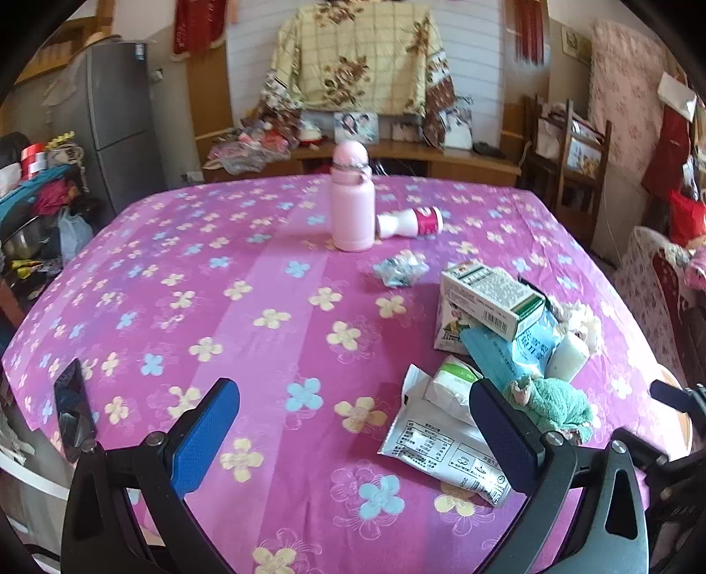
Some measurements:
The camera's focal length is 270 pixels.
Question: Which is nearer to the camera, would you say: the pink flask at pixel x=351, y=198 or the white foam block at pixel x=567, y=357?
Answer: The white foam block.

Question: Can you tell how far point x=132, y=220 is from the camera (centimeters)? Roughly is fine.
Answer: Roughly 61 cm.

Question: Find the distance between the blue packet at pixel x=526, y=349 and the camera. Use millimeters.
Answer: Roughly 219 mm.

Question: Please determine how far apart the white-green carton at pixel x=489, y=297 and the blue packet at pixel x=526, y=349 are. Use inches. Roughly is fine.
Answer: Roughly 3 in.

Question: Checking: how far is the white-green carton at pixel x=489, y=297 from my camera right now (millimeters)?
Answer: Roughly 220 mm.

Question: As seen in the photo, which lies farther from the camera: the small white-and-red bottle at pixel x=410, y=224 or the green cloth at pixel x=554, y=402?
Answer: The small white-and-red bottle.

